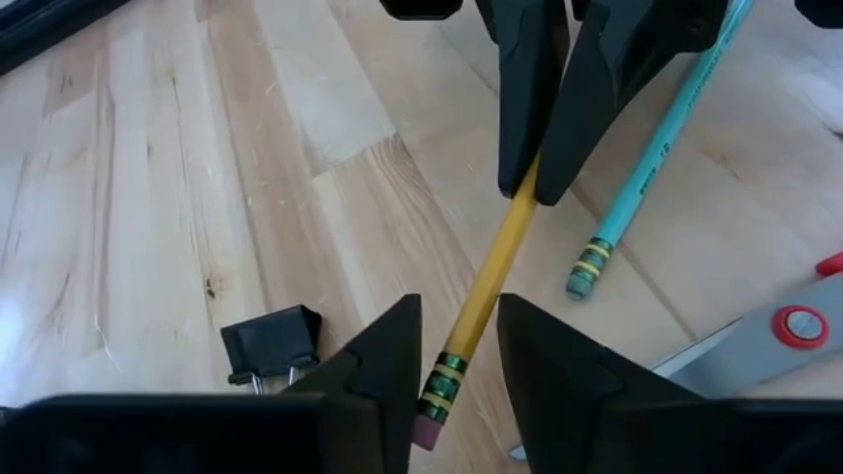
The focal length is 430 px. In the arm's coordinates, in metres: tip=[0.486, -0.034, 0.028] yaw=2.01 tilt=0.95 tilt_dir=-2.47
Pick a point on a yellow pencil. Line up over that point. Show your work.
Yellow pencil: pixel (488, 285)
Spot straight below the gripper: (463, 315)
Error right in the image ≈ 0.008 m
Error up in the image ≈ 0.005 m
Image right, in the arm's axes = (cos(yaw), sin(yaw)) = (cos(2.01), sin(2.01)) = (-0.425, 0.905)
Image up, in the arm's axes = (-sin(yaw), cos(yaw)) = (-0.905, -0.425)
Move = error right · image right + error up · image up = 0.008 · (-0.425, 0.905) + 0.005 · (-0.905, -0.425) = (-0.008, 0.005) m
New position = tip + move = (0.486, -0.034) + (-0.008, 0.005) = (0.478, -0.029) m
Distance to move = √((-0.008)² + 0.005²) = 0.009 m
Lined up to begin with (within 0.02 m)? 0.009 < 0.02, so yes
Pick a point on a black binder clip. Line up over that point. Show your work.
Black binder clip: pixel (274, 345)
Spot straight below the gripper: (463, 315)
Error right in the image ≈ -0.071 m
Error up in the image ≈ 0.006 m (measured in the arm's xy plane; from this camera angle, the point appears below the landing spot)
Image right, in the arm's axes = (cos(yaw), sin(yaw)) = (cos(2.01), sin(2.01)) = (-0.425, 0.905)
Image up, in the arm's axes = (-sin(yaw), cos(yaw)) = (-0.905, -0.425)
Move = error right · image right + error up · image up = -0.071 · (-0.425, 0.905) + 0.006 · (-0.905, -0.425) = (0.025, -0.067) m
New position = tip + move = (0.486, -0.034) + (0.025, -0.067) = (0.511, -0.101) m
Distance to move = √(0.025² + (-0.067)²) = 0.072 m
Lined up to begin with (within 0.02 m)? 0.072 ≥ 0.02, so no
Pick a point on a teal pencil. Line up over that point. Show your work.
Teal pencil: pixel (659, 145)
Spot straight below the gripper: (463, 315)
Error right in the image ≈ 0.067 m
Error up in the image ≈ 0.063 m
Image right, in the arm's axes = (cos(yaw), sin(yaw)) = (cos(2.01), sin(2.01)) = (-0.425, 0.905)
Image up, in the arm's axes = (-sin(yaw), cos(yaw)) = (-0.905, -0.425)
Move = error right · image right + error up · image up = 0.067 · (-0.425, 0.905) + 0.063 · (-0.905, -0.425) = (-0.085, 0.034) m
New position = tip + move = (0.486, -0.034) + (-0.085, 0.034) = (0.401, 0.000) m
Distance to move = √((-0.085)² + 0.034²) = 0.092 m
Lined up to begin with (within 0.02 m)? 0.092 ≥ 0.02, so no
